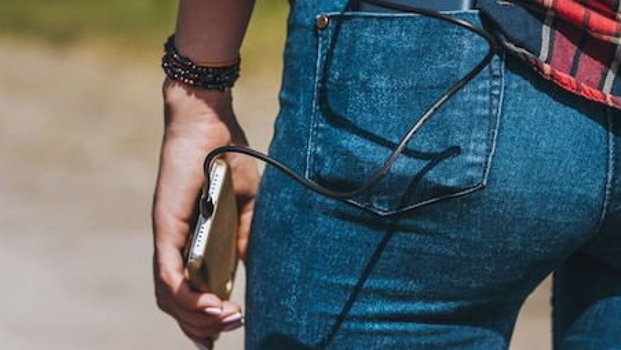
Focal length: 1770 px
From the lens, the beaded bracelet at (198,69) is about 1.3 meters away.
